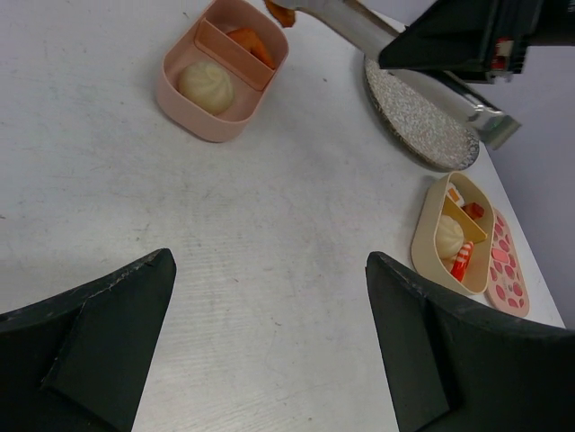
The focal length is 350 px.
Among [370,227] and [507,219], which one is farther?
[507,219]

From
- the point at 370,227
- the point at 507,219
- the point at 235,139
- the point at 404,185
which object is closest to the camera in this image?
the point at 235,139

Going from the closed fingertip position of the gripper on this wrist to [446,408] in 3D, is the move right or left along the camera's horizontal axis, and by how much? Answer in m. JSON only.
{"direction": "right", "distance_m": 0.042}

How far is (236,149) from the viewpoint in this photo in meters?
0.386

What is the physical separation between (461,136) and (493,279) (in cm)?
26.9

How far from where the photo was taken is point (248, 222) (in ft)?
1.176

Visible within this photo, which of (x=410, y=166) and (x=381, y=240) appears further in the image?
(x=410, y=166)

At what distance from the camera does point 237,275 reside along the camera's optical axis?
0.332 m

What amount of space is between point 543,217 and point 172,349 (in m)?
0.693

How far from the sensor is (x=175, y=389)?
0.888 ft

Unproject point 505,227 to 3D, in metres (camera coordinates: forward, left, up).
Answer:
(0.594, -0.382, -0.013)

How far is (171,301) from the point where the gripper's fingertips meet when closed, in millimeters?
175

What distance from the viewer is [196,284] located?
1.014 ft

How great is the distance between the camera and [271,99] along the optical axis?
44.3 centimetres

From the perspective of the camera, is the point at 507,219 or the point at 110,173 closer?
the point at 110,173

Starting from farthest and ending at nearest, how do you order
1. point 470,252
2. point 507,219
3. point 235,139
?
point 507,219
point 470,252
point 235,139

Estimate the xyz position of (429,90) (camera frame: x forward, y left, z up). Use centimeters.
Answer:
(28.0, -11.9, 10.3)

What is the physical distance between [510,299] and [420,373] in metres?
0.536

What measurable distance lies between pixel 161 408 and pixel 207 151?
9.30 inches

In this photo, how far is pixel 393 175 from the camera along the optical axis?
1.668ft

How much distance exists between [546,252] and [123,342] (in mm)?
766

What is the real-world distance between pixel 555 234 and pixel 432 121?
310 millimetres

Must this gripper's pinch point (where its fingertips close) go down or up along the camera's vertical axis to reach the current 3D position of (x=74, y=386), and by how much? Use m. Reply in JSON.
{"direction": "down", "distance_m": 0.022}

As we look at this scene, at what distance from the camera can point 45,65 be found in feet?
1.031

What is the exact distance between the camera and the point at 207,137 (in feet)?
1.181

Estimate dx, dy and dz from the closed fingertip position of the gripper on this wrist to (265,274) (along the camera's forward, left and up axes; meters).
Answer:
(0.197, 0.010, -0.037)

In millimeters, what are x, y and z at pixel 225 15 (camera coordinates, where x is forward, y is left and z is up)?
(419, 67, 244)
